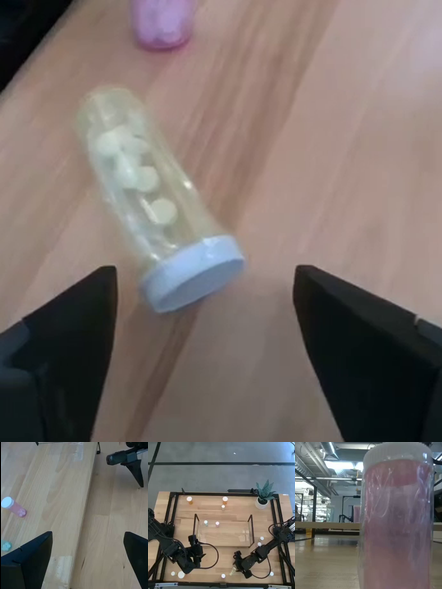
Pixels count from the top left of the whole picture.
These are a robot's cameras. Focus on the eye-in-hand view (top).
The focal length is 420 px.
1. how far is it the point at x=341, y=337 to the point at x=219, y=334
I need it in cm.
3.6 centimeters.
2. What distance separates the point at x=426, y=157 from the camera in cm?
14.1 centimeters.
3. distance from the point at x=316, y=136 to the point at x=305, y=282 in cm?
5.4 centimeters.
